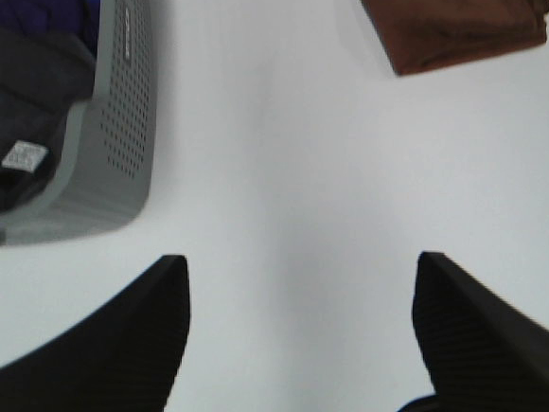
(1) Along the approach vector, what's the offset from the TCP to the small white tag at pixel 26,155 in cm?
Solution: ~31.8cm
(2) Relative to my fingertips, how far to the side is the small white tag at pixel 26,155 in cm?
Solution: left 25.4cm
